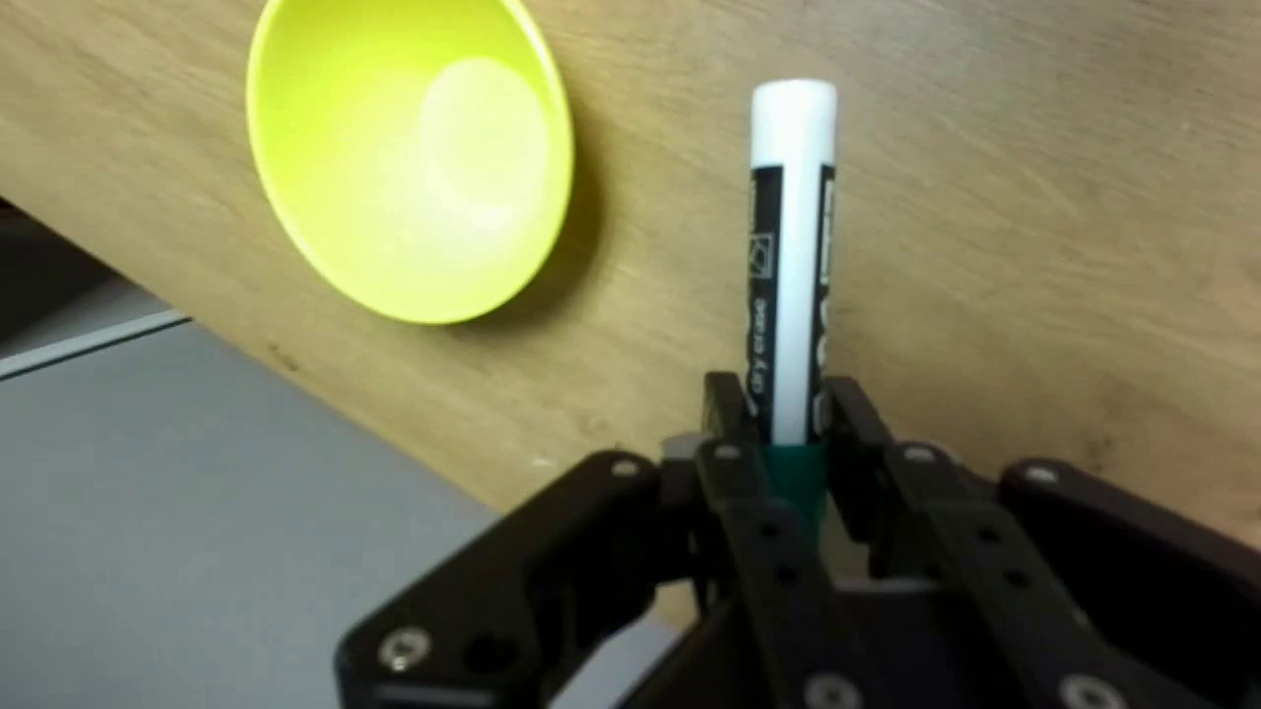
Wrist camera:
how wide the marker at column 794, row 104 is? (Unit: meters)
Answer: Close to 0.016 m.
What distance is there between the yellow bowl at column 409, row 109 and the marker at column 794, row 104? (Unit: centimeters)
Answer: Best guess: 30.3 cm.
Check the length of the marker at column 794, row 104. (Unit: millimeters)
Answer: It's about 74 mm long.
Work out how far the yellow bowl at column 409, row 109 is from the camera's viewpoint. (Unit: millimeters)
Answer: 390 mm.
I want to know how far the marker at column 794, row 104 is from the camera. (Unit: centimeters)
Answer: It's 14.3 cm away.
